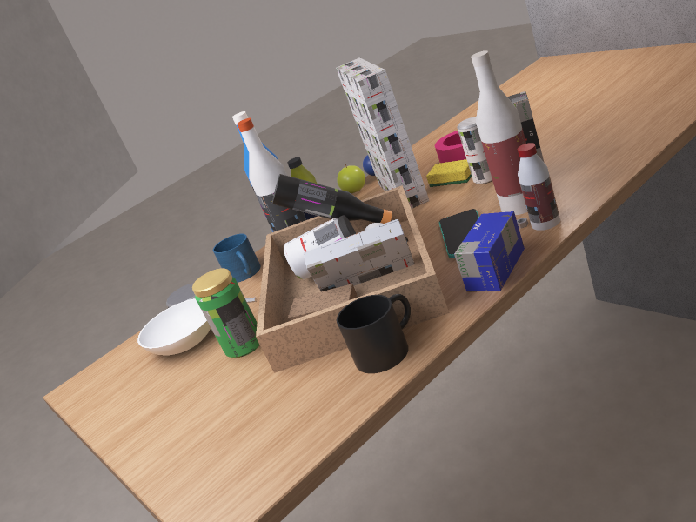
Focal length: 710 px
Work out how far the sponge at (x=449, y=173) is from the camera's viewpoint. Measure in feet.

Close to 5.1 feet.

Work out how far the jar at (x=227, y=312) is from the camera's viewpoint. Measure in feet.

Close to 3.9 feet.

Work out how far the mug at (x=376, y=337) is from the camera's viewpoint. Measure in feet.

Close to 3.4 feet.

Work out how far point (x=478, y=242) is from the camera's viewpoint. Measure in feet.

Close to 3.7 feet.

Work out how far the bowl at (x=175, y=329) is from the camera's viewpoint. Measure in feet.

Close to 4.6 feet.

